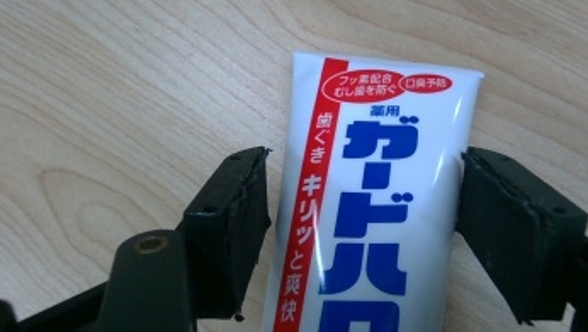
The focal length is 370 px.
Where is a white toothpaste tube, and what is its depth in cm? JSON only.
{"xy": [381, 201], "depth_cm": 9.3}
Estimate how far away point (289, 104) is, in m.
0.115
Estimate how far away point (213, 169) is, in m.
0.122
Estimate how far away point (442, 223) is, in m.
0.083
